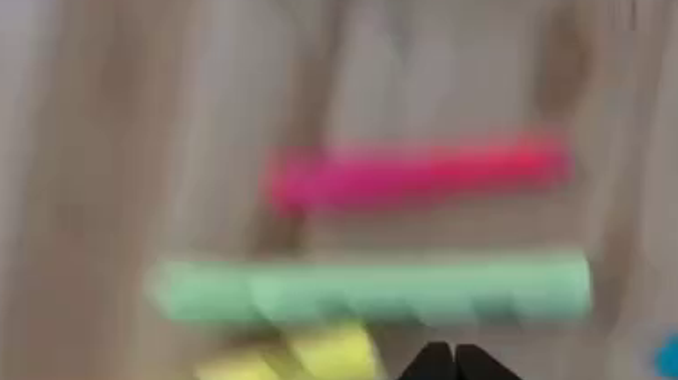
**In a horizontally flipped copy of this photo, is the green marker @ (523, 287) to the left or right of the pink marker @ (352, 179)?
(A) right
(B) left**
B

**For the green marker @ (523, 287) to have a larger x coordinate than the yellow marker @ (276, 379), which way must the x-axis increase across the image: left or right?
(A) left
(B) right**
B

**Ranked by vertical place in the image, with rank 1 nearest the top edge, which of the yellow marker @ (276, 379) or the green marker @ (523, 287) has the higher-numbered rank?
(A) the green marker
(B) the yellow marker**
B

